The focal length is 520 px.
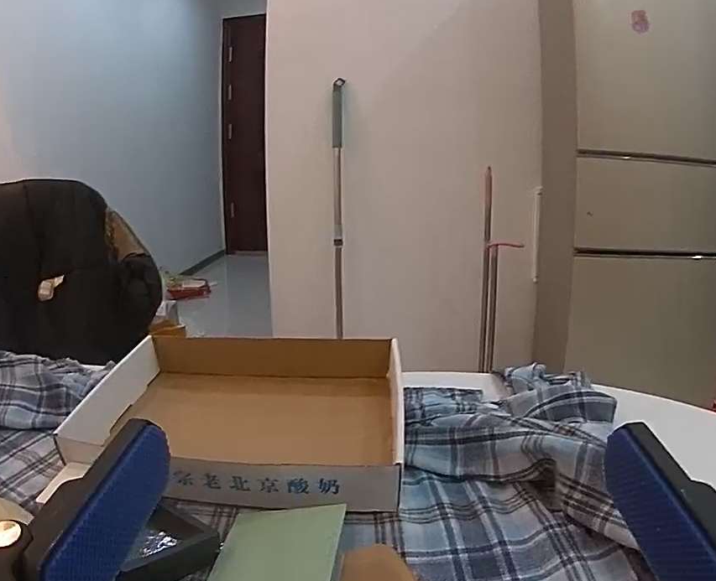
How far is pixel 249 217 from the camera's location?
14.546 feet

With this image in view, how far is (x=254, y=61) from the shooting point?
4084 mm

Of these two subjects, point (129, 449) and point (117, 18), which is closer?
point (129, 449)

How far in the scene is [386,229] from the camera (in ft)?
5.651

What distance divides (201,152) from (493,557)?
4.156 m

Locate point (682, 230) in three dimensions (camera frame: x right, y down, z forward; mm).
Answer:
(835, -151, 1135)

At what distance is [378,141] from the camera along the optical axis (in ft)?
5.434

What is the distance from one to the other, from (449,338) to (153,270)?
3.335 ft

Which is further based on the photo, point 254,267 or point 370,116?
point 254,267

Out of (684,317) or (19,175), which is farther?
(19,175)

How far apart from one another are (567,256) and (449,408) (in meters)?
0.992

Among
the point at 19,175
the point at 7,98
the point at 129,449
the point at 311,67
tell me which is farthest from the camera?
the point at 19,175

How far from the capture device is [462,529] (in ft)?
0.931

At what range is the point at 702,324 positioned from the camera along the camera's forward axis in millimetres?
1195

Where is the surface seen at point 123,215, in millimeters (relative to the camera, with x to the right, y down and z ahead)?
(-1432, -445, 2900)

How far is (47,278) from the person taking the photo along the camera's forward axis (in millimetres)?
1369

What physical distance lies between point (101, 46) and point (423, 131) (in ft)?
6.748

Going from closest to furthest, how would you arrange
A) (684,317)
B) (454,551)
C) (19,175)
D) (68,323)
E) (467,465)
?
(454,551) < (467,465) < (684,317) < (68,323) < (19,175)

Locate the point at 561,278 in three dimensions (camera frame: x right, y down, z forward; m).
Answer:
(0.556, -0.030, 1.341)

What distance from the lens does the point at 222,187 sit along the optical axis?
4.405 m

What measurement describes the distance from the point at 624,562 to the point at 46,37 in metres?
2.774

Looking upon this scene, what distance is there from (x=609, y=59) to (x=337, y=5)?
3.090 ft

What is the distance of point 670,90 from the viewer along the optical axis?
3.423ft
